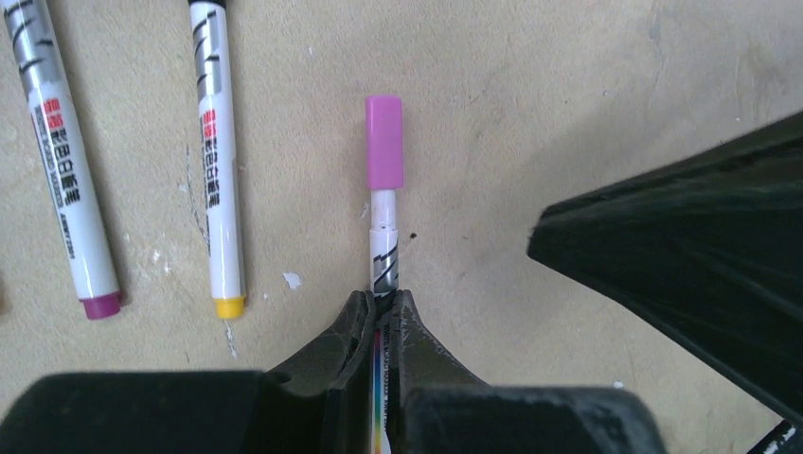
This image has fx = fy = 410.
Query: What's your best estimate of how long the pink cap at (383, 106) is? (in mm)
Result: Lengthwise, the pink cap at (383, 106) comes in at around 30 millimetres.
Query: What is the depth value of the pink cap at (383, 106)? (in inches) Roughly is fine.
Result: From where the picture was taken, the pink cap at (383, 106) is about 5 inches away.
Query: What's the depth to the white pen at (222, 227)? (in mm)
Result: Along the camera's viewing axis, the white pen at (222, 227) is 131 millimetres out.
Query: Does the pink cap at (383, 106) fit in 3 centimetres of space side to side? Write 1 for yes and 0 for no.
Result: 1
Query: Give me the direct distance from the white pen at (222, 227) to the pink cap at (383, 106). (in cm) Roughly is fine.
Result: The actual distance between the white pen at (222, 227) and the pink cap at (383, 106) is close to 6 centimetres.
